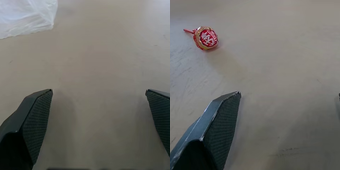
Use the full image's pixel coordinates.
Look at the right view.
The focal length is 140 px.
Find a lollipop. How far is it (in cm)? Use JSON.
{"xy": [206, 37], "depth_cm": 15.9}
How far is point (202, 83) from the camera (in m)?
0.125
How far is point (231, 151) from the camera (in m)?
0.085
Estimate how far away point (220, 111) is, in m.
0.070
